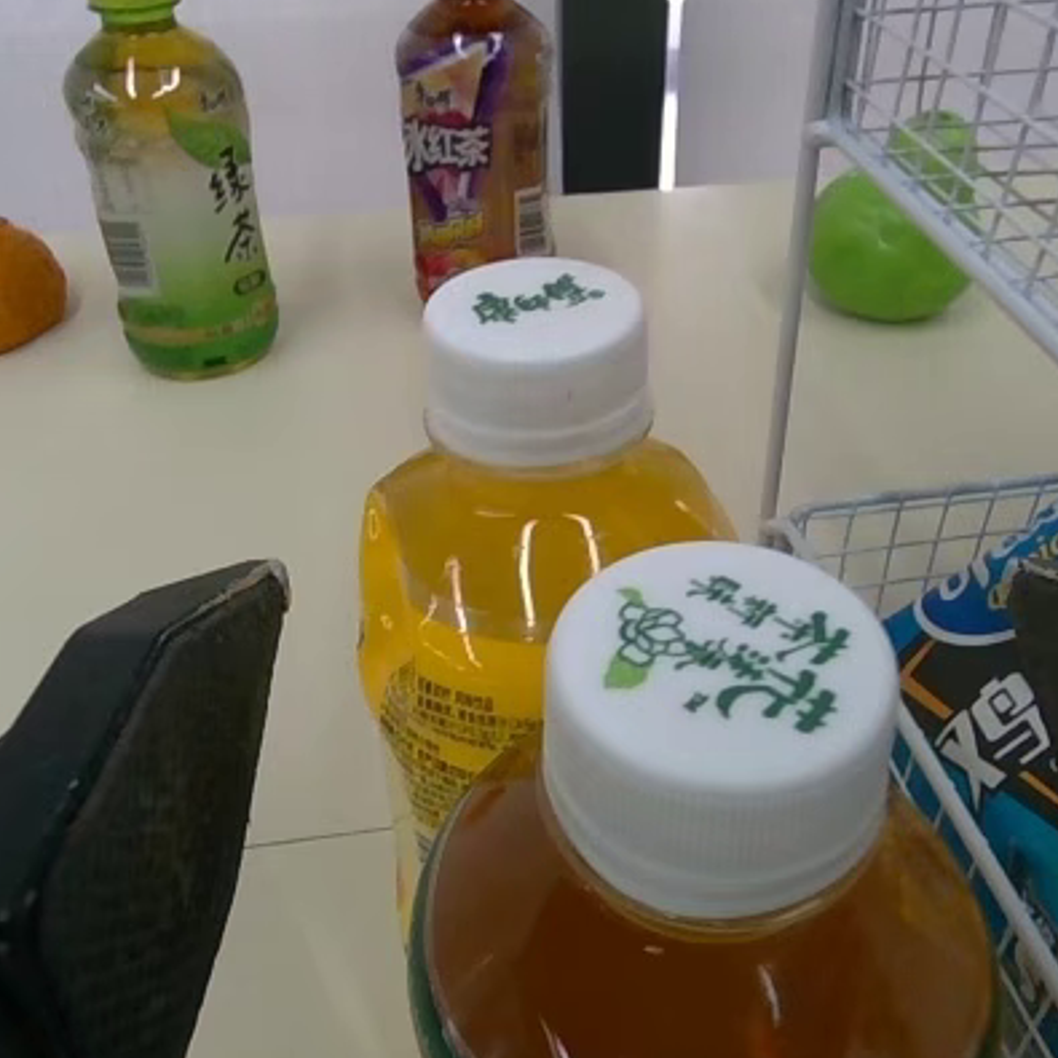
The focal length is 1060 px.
If you cut the photo vertically between the ribbed white cap at pixel [721, 678] and the yellow bottle at pixel [542, 480], would the yellow bottle at pixel [542, 480] be on the left-hand piece? Answer: yes
Going left to right through the image, is the ribbed white cap at pixel [721, 678] the first of the ribbed white cap at pixel [721, 678] and the green-tea bottle at pixel [156, 97] you would count? Answer: no
Suppose a cable pulls the yellow bottle at pixel [542, 480] and the ribbed white cap at pixel [721, 678] toward the lens at the same speed. Does the yellow bottle at pixel [542, 480] arrive first? Answer: no
To stack the yellow bottle at pixel [542, 480] on top of the green-tea bottle at pixel [156, 97], which way across the picture must the yellow bottle at pixel [542, 480] be moved, left or right? Answer: left
Which would be harder to squeeze onto a nearly full shelf, the green-tea bottle at pixel [156, 97] or the ribbed white cap at pixel [721, 678]? Answer: the green-tea bottle
